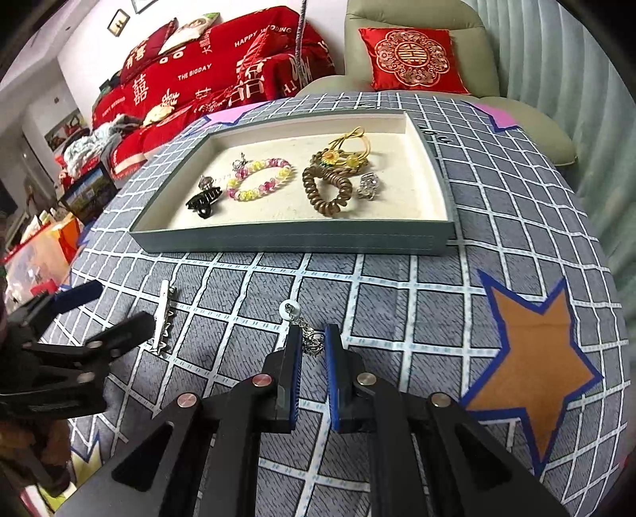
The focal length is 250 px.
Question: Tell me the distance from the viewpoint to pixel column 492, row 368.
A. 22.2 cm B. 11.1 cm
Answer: B

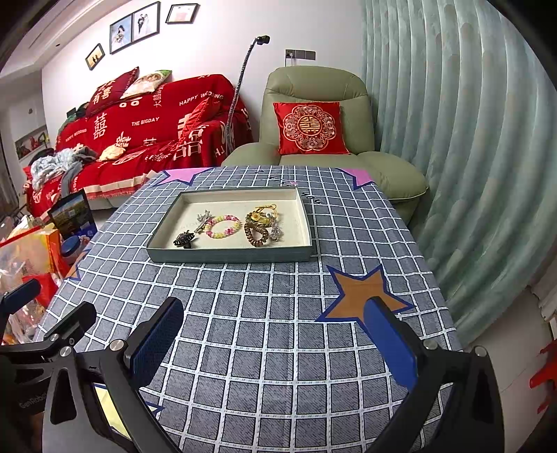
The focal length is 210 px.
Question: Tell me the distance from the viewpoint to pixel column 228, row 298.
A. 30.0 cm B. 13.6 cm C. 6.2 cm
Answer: A

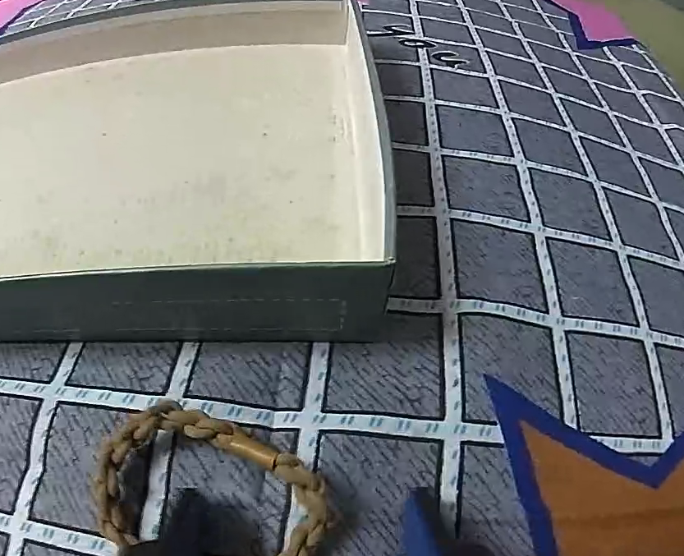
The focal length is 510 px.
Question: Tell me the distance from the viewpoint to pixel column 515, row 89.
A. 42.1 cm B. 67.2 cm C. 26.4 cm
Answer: C

